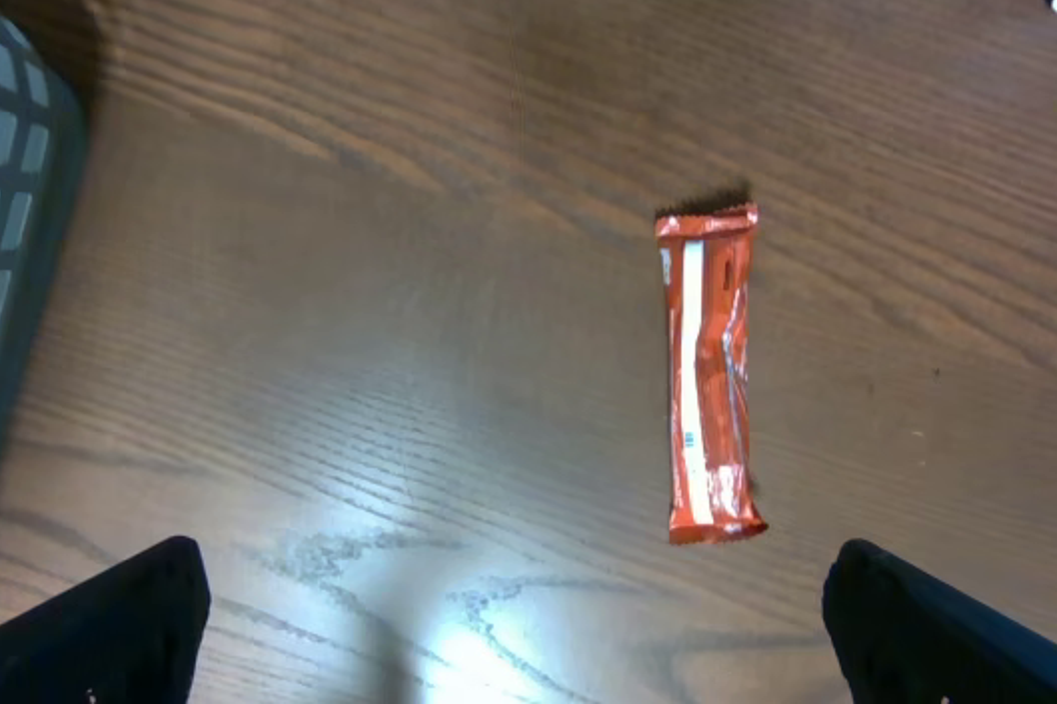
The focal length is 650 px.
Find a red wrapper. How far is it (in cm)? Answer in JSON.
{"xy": [706, 243], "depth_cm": 34.2}
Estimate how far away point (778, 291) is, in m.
0.357
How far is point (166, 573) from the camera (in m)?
0.086
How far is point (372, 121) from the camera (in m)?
0.344
